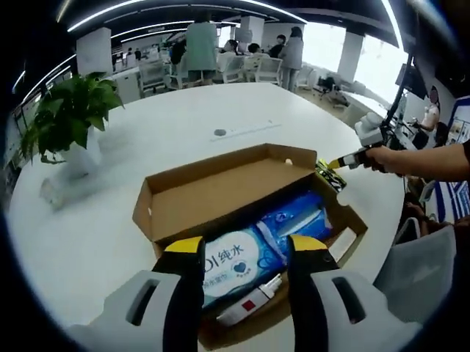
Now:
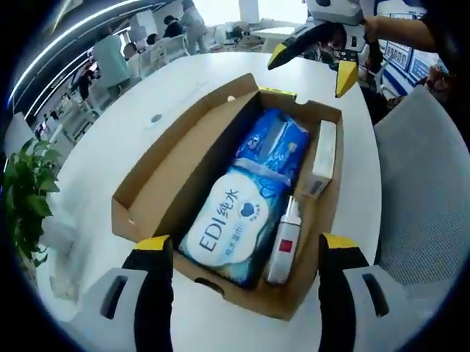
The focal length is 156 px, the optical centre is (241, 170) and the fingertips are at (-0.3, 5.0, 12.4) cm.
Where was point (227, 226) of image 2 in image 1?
[218, 268]
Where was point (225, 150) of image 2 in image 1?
[256, 208]
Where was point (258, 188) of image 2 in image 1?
[259, 256]
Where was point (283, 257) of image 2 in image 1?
[240, 310]
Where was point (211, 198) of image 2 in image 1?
[220, 241]
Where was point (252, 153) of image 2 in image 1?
[274, 226]
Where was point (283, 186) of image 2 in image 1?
[279, 265]
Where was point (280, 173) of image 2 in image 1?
[283, 254]
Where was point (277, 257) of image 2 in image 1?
[236, 309]
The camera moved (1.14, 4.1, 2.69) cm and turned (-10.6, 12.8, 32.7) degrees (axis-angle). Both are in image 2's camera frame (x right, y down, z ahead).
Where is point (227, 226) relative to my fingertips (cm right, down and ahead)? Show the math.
In image 1: (218, 268)
Lens distortion: too large to triangulate
Depth by eye ≈ 15.5 cm
Right of the camera ≈ -1.5 cm
Down from the camera ≈ 5.9 cm
Offset = (right, down, depth) - fingertips = (-1.5, 5.9, 15.5) - (-0.3, 5.0, 12.4) = (-1.2, 0.9, 3.1) cm
Between the fingers? no
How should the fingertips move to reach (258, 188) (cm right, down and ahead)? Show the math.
In image 1: (259, 256)
Lens distortion: too large to triangulate
Depth by eye ≈ 17.7 cm
Right of the camera = (x - centre x) · depth / focal length = (258 - 241) · 17.7 / 156 = 1.9 cm
Down from the camera = (y - centre y) · depth / focal length = (188 - 170) · 17.7 / 156 = 2.0 cm
Offset = (right, down, depth) - fingertips = (1.9, 2.0, 17.7) - (-0.3, 5.0, 12.4) = (2.2, -3.0, 5.3) cm
Between the fingers? no
